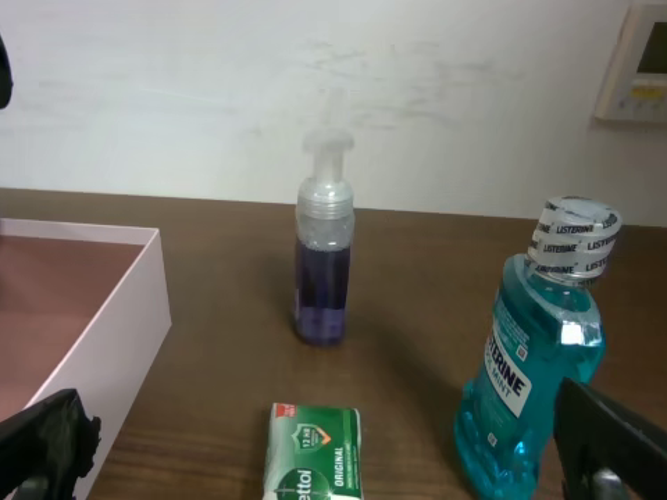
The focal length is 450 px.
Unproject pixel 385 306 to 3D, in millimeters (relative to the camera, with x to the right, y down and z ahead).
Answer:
(49, 53, 433)

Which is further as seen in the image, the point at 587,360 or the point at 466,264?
the point at 466,264

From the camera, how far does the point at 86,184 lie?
61.3 centimetres

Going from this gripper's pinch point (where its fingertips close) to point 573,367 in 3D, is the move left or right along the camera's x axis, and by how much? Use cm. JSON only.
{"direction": "right", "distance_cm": 11.2}

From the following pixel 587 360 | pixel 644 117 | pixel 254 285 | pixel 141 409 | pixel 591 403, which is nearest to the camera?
pixel 591 403

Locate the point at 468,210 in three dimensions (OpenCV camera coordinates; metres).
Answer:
(0.188, -0.055, 0.643)

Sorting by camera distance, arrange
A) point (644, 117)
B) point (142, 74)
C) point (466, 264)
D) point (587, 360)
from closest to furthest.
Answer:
point (587, 360), point (466, 264), point (142, 74), point (644, 117)

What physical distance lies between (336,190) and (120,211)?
14.41 inches

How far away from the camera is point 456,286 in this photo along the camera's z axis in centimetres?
47.4

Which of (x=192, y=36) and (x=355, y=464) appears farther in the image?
(x=192, y=36)

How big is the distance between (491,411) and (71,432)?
22.3 cm

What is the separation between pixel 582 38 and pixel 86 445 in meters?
0.644

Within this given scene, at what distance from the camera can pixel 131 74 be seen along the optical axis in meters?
0.549

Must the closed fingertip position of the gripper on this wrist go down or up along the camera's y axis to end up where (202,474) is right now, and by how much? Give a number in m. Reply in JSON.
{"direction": "down", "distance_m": 0.099}

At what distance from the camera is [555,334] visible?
0.663 ft

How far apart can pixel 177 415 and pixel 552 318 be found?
9.32 inches

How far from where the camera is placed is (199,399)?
12.31 inches

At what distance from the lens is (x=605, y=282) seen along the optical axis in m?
0.510

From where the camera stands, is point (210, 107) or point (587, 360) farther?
point (210, 107)

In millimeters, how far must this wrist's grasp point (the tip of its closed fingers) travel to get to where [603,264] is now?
172

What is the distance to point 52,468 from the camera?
0.073m

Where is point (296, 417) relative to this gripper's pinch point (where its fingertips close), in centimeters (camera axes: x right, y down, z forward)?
(-1.5, 6.5, 17.3)

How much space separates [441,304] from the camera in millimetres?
440

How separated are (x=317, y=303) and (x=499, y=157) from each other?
37.9 cm

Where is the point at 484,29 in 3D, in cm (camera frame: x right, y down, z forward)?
(17.7, -25.9, 54.0)

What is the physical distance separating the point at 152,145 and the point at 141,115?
0.040 m

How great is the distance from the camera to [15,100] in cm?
55.9
